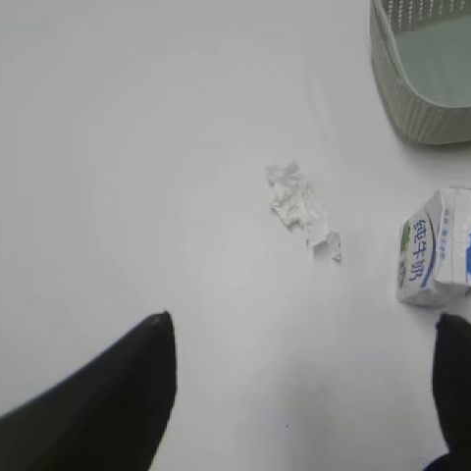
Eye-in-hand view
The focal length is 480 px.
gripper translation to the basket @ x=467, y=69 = Right by 157 mm, up by 47 mm, forward by 376 mm
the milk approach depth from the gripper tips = 181 mm
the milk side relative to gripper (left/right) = Right
